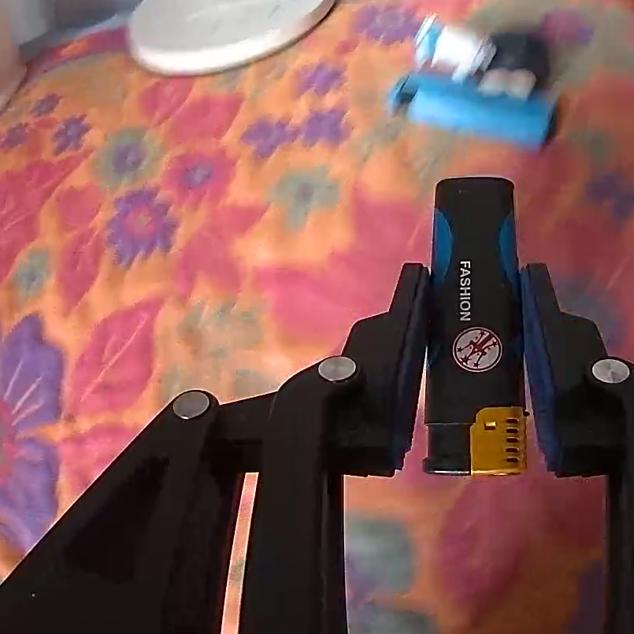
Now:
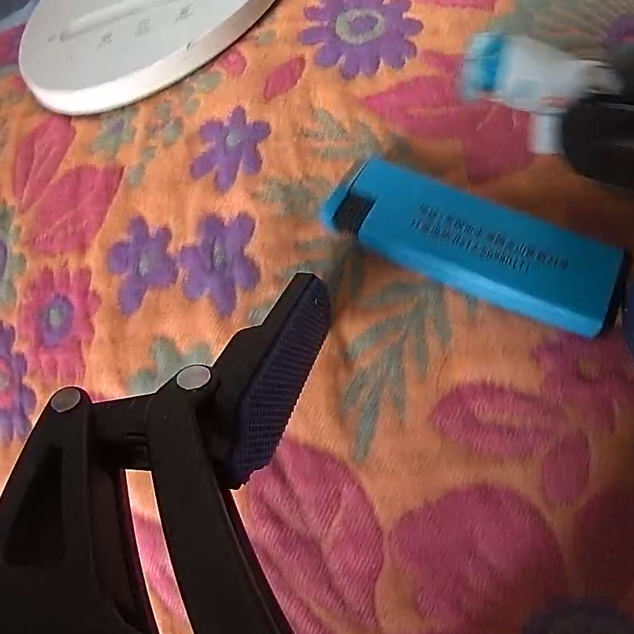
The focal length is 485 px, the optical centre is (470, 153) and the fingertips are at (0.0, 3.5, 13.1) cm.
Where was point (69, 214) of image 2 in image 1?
[202, 121]
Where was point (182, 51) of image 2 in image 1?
[275, 32]
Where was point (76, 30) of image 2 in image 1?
[185, 22]
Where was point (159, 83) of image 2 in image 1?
[259, 50]
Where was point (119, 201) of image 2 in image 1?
[246, 109]
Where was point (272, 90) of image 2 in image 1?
[343, 49]
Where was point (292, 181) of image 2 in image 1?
[366, 87]
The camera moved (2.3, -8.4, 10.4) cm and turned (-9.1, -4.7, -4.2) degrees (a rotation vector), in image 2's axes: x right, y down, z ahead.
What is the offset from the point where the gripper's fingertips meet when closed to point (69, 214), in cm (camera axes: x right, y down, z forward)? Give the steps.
Match in image 1: (202, 121)
Lens distortion: too large to triangulate
Depth ≈ 12.5 cm
Right of the camera ≈ -14.0 cm
Down from the camera ≈ 2.1 cm
Offset = (right, down, depth) - fingertips = (-14.0, 2.1, 12.5) - (0.0, 3.5, 13.1) = (-14.0, -1.4, -0.6) cm
Is that point where the fingertips would close? no
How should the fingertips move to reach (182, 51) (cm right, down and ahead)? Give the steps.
Match in image 1: (275, 32)
Lens distortion: too large to triangulate
Depth ≈ 15.5 cm
Right of the camera ≈ -10.8 cm
Down from the camera ≈ -3.8 cm
Offset = (right, down, depth) - fingertips = (-10.8, -3.8, 15.5) - (0.0, 3.5, 13.1) = (-10.8, -7.3, 2.4) cm
Is that point where the fingertips would close? no
